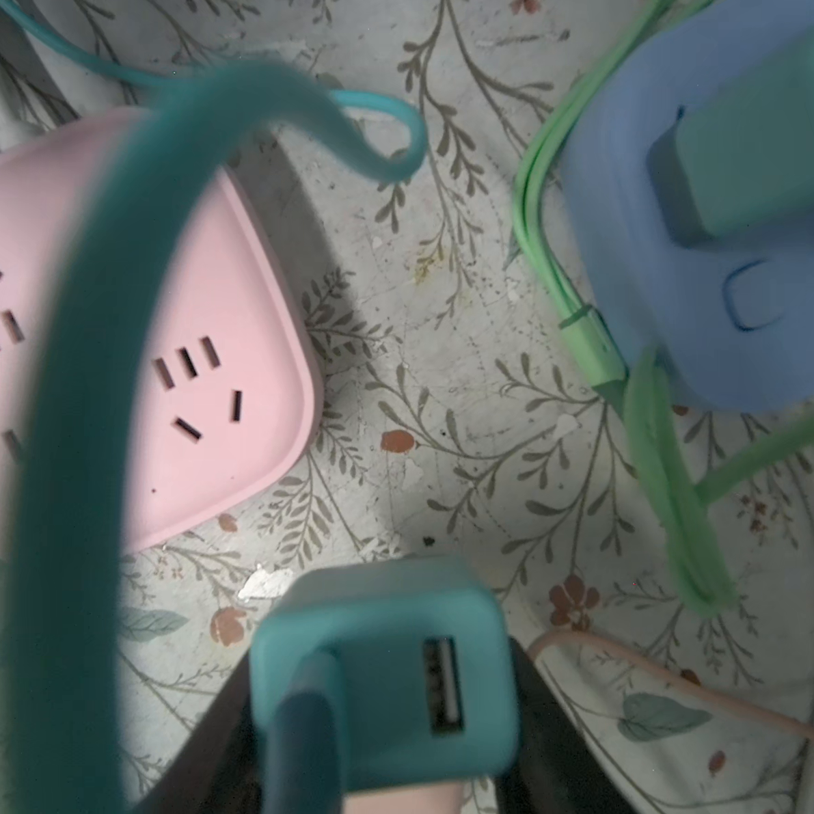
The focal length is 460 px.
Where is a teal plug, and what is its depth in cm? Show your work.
Location: (382, 679)
Edges: (251, 702), (512, 666)
Span in pixels = √((512 - 251)² + (702 - 666)²) = 263 px
True span ≈ 3.9 cm
Depth = focal length · true span / span in pixels = 460 · 3.9 / 263 = 6.8 cm
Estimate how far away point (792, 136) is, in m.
0.078
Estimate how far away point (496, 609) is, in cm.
7.1
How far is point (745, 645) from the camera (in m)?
0.160
